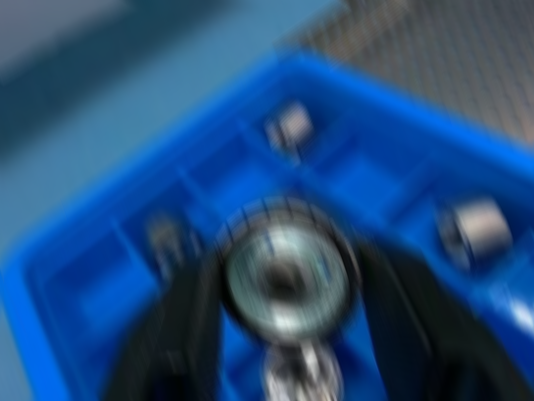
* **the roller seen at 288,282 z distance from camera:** 10.1 cm.
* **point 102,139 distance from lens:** 32.5 cm.
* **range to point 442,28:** 33.3 cm.
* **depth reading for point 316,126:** 26.2 cm.
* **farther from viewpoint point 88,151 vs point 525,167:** Point 88,151.
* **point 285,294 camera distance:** 10.0 cm.
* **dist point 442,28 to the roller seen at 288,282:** 32.0 cm.
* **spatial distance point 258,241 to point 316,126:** 17.4 cm.
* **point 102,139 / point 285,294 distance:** 27.7 cm.
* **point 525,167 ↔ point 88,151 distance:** 30.2 cm.
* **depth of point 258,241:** 10.2 cm.
